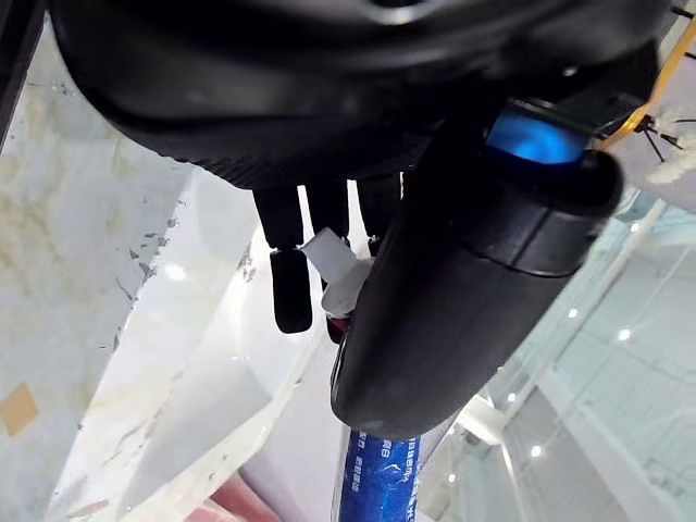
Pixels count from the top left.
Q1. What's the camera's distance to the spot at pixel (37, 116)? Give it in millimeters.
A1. approximately 199 millimeters

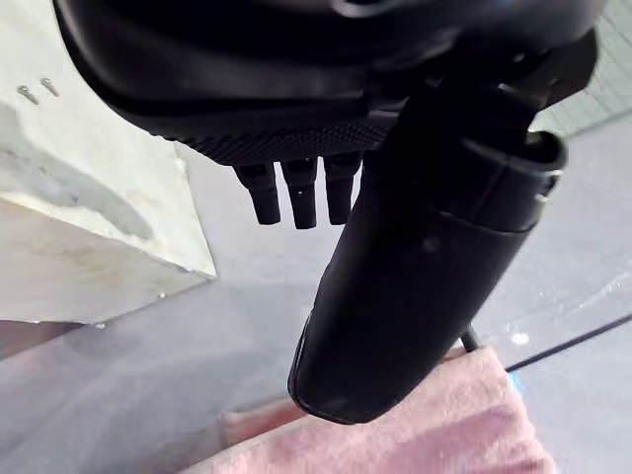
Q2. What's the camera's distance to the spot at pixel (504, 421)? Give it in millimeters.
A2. approximately 248 millimeters

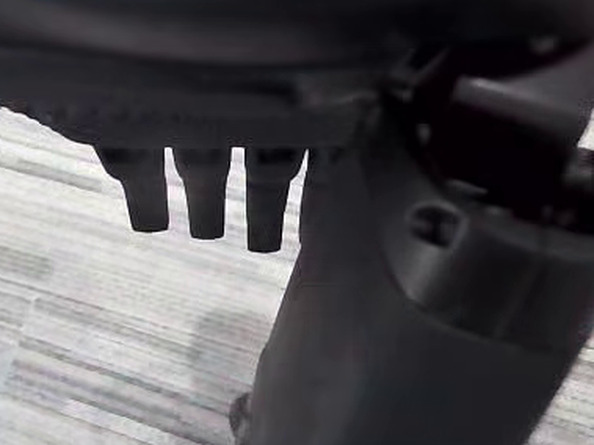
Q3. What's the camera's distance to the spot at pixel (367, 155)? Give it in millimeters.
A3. approximately 70 millimeters

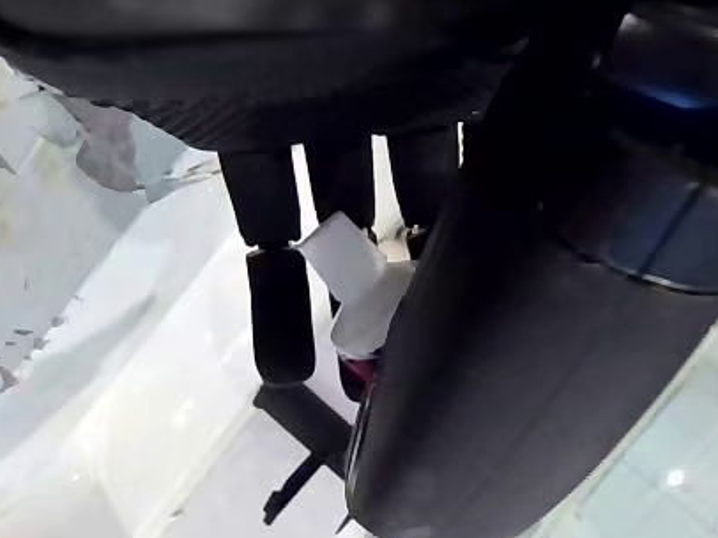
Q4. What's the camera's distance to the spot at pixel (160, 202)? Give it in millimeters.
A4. approximately 237 millimeters

